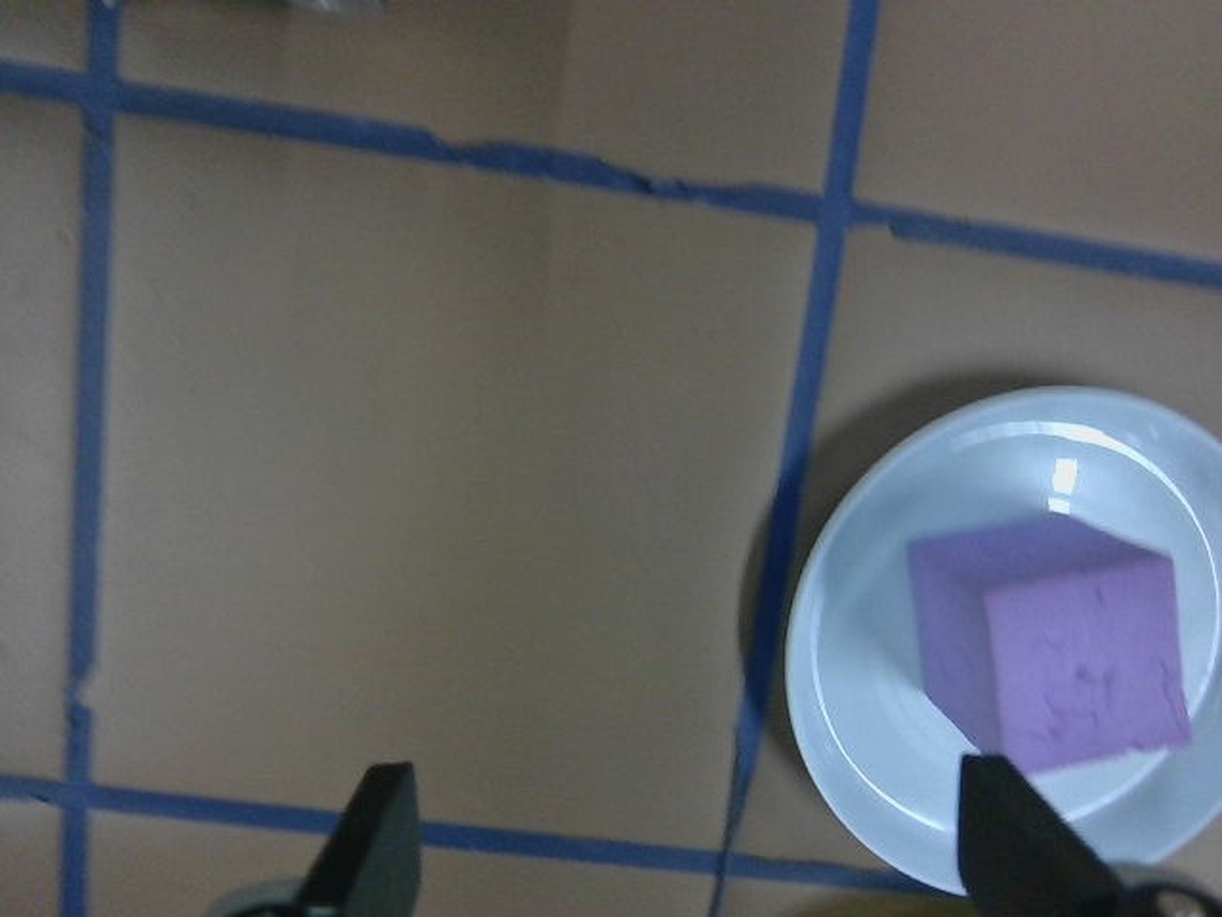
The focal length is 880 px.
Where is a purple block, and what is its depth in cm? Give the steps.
Position in the image: (1045, 616)
Endpoints: (1034, 518), (1065, 762)
Size in pixels = sqrt((1065 - 1034)^2 + (762 - 518)^2) = 246 px
Physical size ≈ 8.4 cm
Depth = focal length * physical size / size in pixels = 880 * 8.4 / 246 = 30.0 cm
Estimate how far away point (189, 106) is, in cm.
28.6
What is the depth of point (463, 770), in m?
0.33
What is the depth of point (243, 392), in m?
0.30
